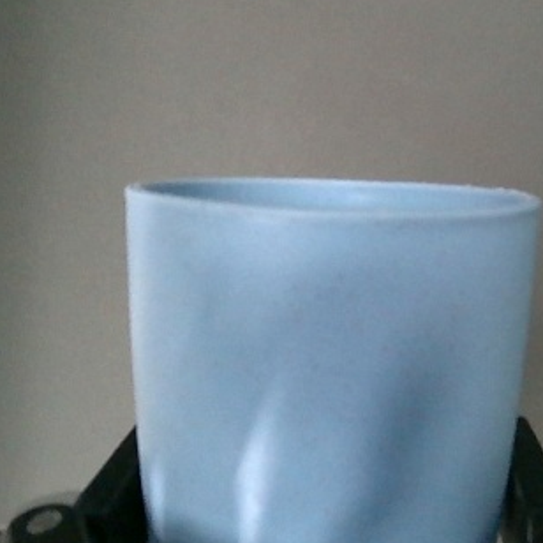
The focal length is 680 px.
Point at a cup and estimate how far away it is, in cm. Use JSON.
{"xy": [330, 328], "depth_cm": 9.5}
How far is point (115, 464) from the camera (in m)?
0.133
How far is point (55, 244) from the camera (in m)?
0.587
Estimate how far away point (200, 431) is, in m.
0.105
